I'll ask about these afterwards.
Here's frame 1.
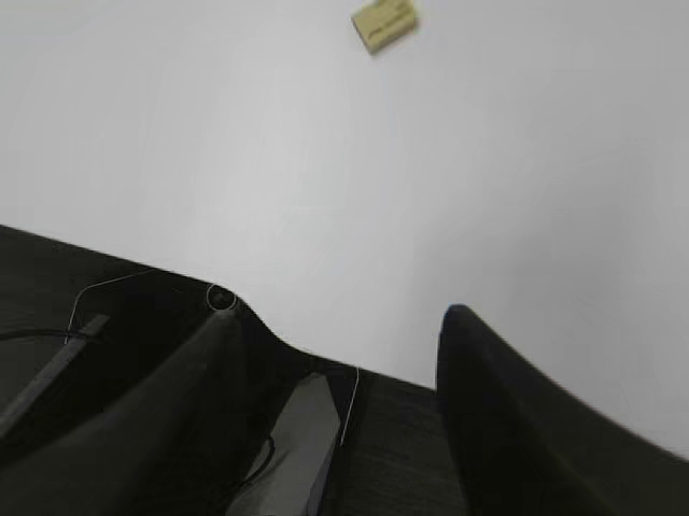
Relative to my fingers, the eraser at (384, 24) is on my right.
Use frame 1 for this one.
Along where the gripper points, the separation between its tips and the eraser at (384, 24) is 209 millimeters.
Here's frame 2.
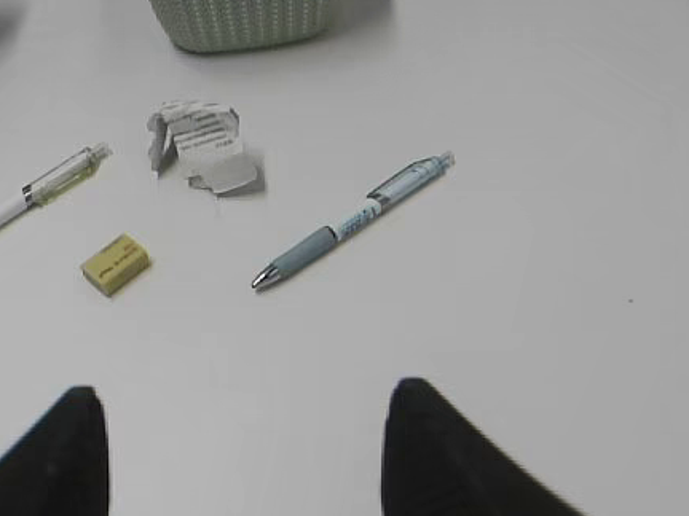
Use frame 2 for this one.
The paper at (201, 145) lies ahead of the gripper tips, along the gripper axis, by 343 millimeters.
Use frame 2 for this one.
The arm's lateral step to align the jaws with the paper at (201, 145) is 20 millimeters left.
